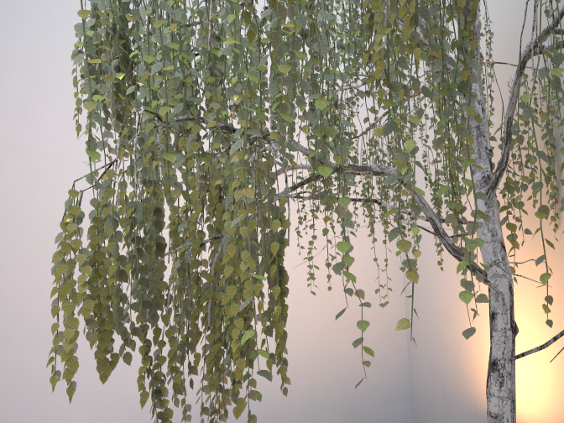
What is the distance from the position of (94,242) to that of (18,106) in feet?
9.58

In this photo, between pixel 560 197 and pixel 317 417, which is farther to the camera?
pixel 317 417

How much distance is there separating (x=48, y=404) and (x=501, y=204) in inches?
99.8

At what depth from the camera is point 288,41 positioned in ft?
9.14

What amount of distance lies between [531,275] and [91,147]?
6.57 ft

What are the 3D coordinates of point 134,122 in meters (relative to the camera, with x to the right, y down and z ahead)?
(-0.40, -0.25, 2.31)

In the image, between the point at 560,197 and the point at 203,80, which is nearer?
the point at 203,80

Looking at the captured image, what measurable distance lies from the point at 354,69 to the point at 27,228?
237cm

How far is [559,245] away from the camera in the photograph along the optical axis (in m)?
2.71

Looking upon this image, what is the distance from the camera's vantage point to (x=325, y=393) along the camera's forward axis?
4423 millimetres

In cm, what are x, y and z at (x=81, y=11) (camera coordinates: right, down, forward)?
(-34, -36, 153)

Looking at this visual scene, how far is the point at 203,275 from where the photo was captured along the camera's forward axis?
1.81m

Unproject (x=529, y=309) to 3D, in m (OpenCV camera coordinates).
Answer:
(1.04, 0.42, 2.96)

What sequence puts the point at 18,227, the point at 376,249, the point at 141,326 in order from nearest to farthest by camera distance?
the point at 141,326, the point at 18,227, the point at 376,249

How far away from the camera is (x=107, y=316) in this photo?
1.58 meters

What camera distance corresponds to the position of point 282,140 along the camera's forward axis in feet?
4.72

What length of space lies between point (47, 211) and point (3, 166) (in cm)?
28

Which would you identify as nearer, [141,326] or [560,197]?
[141,326]

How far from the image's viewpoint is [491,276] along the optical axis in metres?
2.15

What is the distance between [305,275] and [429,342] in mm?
861

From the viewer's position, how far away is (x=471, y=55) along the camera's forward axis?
140 centimetres

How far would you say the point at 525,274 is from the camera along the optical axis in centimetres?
299

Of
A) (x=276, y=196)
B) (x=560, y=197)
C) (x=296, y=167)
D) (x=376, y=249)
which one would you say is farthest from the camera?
(x=376, y=249)
